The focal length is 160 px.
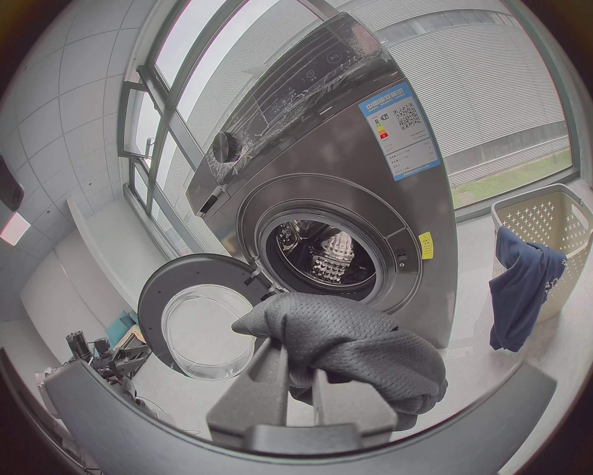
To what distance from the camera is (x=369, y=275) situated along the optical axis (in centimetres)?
43.0

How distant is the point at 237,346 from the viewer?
0.446 metres

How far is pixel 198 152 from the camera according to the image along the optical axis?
49.58 inches

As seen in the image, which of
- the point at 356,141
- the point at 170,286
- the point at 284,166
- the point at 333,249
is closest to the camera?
the point at 356,141

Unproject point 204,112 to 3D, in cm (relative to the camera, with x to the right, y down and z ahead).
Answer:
(-80.9, -109.4, 106.6)

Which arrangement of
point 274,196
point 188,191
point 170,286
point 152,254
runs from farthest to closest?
point 152,254, point 188,191, point 170,286, point 274,196

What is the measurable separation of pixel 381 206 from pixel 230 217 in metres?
0.343

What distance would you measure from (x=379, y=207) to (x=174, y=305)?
1.768 ft

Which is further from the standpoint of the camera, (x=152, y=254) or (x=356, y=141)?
(x=152, y=254)

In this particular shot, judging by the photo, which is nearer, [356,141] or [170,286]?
[356,141]

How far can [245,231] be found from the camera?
41.0 cm

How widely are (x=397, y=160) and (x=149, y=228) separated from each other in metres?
4.182

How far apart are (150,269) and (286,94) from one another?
3.856 m

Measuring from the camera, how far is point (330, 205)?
0.266 metres

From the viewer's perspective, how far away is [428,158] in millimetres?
152

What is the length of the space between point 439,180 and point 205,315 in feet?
1.934

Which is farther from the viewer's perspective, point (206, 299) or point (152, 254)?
point (152, 254)

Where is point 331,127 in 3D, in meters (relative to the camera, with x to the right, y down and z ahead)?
(0.045, -0.144, 0.184)

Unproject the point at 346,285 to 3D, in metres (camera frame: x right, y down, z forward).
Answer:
(0.155, 0.150, 0.475)

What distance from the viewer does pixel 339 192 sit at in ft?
0.792

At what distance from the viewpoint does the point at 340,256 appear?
68.1 cm

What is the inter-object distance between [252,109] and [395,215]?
0.276 meters

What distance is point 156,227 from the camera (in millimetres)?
2789
